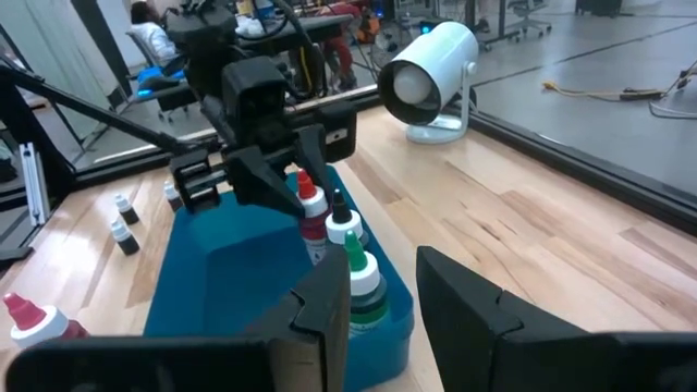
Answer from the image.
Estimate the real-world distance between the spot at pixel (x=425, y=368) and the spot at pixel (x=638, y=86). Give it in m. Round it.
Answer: Roughly 3.38 metres.
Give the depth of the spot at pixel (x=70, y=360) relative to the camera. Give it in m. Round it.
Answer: Its depth is about 0.04 metres.
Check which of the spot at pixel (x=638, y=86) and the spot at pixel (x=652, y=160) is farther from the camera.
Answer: The spot at pixel (x=638, y=86) sits farther back.
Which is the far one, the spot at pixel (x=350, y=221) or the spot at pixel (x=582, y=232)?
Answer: The spot at pixel (x=582, y=232) lies farther out.
